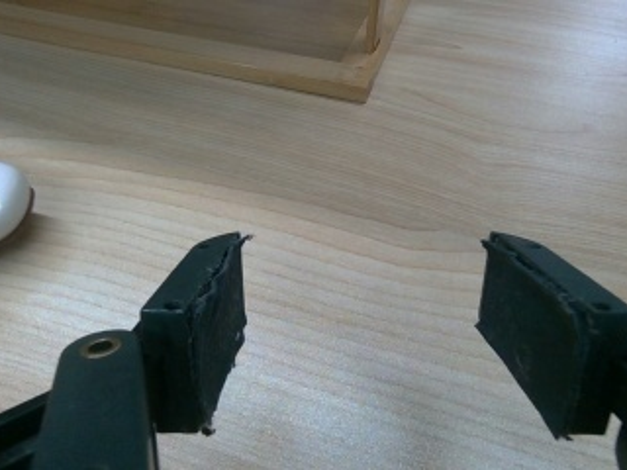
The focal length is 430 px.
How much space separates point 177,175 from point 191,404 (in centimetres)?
13.8

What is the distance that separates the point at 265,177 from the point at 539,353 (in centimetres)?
13.7

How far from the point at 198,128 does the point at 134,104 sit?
0.137 feet

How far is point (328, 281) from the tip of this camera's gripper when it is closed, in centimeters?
4.4

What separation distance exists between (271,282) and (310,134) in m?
0.086

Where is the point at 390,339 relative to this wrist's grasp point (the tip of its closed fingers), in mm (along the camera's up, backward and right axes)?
(-26, -28, 13)

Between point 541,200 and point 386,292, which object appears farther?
point 541,200

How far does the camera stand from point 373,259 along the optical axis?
0.161m

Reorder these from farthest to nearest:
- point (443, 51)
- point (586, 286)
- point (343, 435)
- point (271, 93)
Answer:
point (443, 51) > point (271, 93) > point (343, 435) > point (586, 286)

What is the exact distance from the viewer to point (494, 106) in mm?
220

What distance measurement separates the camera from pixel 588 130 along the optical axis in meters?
0.208

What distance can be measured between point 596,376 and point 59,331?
0.151 m

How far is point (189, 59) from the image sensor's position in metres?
0.239

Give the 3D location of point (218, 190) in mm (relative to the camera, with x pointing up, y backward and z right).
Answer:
(19, -183, -41)

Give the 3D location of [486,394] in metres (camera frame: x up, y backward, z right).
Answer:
(-0.049, -0.129, 0.053)

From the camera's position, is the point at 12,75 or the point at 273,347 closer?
the point at 273,347

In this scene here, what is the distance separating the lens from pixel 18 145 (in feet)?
0.664

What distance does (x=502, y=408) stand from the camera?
0.126 metres

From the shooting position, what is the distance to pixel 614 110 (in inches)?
8.58

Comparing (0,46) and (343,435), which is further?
(0,46)

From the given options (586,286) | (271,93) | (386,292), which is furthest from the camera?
(271,93)

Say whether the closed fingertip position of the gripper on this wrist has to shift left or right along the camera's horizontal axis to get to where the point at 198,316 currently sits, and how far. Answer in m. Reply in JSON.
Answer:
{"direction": "left", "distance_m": 0.031}

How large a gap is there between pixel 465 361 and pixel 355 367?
0.117 ft

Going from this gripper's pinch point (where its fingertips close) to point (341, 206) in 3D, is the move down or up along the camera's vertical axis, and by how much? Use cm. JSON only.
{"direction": "up", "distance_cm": 2.0}

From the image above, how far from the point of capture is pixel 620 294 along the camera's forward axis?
0.150 metres

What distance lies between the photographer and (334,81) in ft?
0.721

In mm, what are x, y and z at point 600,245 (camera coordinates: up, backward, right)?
(-4, -164, 113)
